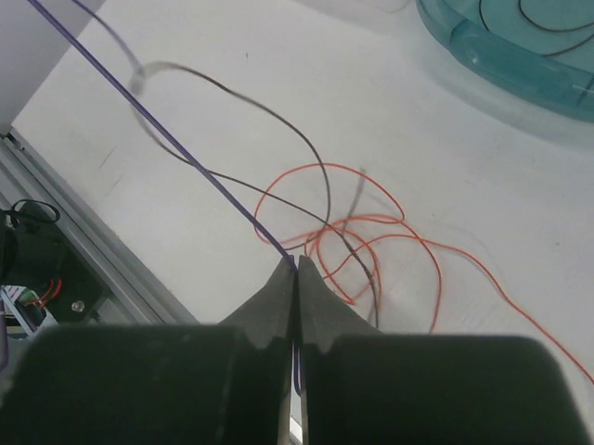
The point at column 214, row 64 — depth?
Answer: 45.2cm
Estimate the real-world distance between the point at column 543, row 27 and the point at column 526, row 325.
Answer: 27.6cm
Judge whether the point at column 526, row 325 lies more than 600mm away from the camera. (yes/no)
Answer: No
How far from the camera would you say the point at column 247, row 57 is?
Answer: 43.8cm
